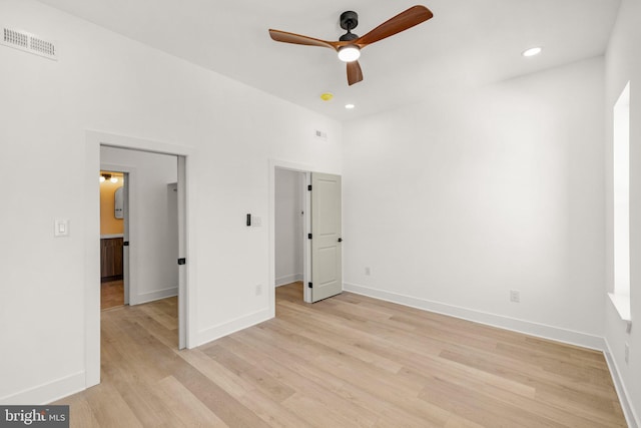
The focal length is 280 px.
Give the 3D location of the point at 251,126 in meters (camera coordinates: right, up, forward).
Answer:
(-0.87, 1.10, 3.57)

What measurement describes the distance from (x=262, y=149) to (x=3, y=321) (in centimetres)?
276

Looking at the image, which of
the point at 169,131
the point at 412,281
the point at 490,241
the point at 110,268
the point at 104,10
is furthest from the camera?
the point at 110,268

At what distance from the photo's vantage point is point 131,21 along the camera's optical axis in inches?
92.4

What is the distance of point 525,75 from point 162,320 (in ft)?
17.7

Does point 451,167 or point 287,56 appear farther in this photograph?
point 451,167

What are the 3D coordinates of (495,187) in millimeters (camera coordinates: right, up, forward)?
(2162, 322, 3484)

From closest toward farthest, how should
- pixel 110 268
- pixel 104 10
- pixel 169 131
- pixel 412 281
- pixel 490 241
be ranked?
pixel 104 10 → pixel 169 131 → pixel 490 241 → pixel 412 281 → pixel 110 268

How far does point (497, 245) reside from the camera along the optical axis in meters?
3.48

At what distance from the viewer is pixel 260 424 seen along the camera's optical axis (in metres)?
1.90

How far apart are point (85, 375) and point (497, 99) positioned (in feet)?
16.4

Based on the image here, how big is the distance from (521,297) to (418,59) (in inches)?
116

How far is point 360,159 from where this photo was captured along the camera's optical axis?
4.81 meters

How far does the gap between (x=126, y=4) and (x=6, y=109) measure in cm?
114

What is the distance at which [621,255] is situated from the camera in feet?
7.92

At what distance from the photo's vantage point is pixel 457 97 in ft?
12.3

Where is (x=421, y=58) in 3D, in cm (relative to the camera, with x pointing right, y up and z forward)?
(105, 162, 294)

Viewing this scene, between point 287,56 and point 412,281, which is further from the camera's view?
point 412,281

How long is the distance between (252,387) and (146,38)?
126 inches

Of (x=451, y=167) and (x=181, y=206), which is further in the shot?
(x=451, y=167)

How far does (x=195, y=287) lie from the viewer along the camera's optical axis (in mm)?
2992

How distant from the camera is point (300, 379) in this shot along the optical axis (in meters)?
2.42

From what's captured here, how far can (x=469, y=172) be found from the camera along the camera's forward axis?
3.69 m
